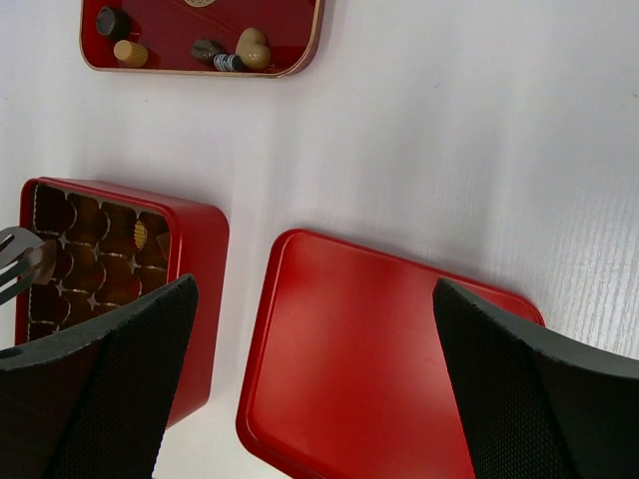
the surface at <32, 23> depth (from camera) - 0.405 meters
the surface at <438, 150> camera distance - 0.245 meters
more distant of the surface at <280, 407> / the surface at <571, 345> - the surface at <280, 407>
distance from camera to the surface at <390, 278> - 0.261 meters
